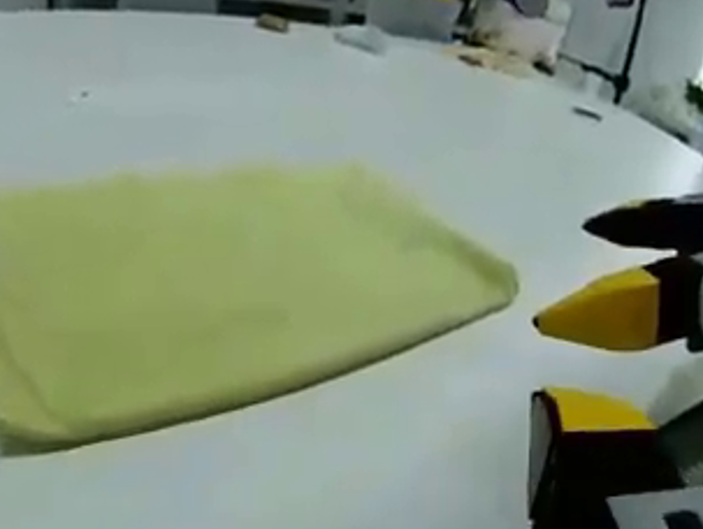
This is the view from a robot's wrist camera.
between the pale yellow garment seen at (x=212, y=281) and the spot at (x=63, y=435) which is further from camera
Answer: pale yellow garment seen at (x=212, y=281)
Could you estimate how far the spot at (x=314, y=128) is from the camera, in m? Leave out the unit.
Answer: 0.573
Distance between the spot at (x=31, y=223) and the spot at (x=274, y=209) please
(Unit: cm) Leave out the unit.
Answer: 19.0
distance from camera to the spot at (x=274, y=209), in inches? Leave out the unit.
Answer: 15.4
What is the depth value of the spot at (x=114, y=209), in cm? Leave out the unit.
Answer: 32.6
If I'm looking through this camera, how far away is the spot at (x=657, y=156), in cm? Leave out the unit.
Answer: 109.8
